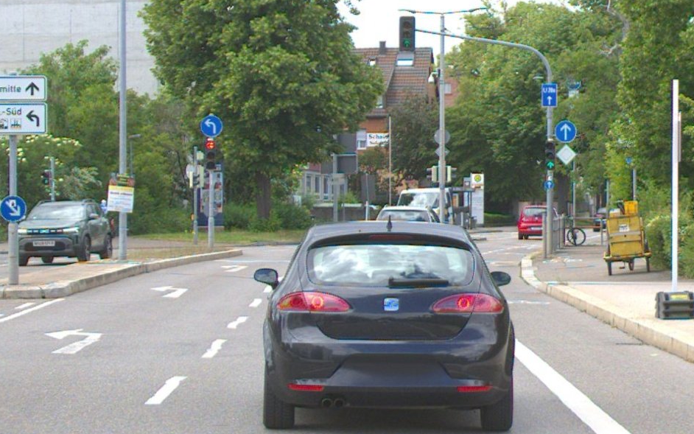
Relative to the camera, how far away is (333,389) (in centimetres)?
1631

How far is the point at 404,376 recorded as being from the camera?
53.3 ft

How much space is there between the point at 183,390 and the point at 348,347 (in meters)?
4.31

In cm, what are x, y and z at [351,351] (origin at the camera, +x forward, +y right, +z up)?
(1626, 3, -86)

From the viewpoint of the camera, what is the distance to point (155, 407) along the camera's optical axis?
1863 centimetres

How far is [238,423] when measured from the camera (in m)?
17.7

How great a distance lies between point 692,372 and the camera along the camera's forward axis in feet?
77.1

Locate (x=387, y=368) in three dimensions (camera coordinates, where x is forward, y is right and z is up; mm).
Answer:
(16256, 261, -972)

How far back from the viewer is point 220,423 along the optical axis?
1762 cm

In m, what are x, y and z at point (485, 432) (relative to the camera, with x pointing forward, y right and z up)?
(16.80, 0.92, -1.43)

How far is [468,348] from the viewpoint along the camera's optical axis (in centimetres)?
1629

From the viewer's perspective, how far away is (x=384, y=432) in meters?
17.1

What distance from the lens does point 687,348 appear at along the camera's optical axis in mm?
27455
